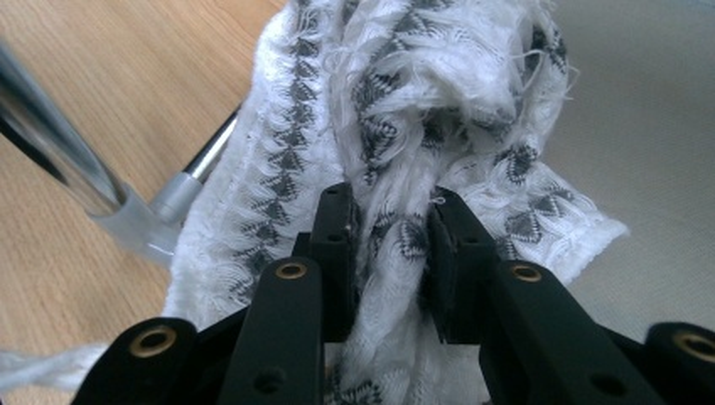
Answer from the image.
What's the extra depth of the point at <693, 172> beyond the point at <415, 206>? A rough figure will do.
roughly 0.05 m
Estimate the distance from the camera to the point at <339, 59>. A rough figure will do.
roughly 0.10 m
In three-dimensional space, how far apart are the point at <240, 286> and the point at <437, 316>? A rough figure will do.
roughly 0.05 m
The point at <302, 206> is how far from the camera? A rough figure will do.
roughly 0.10 m
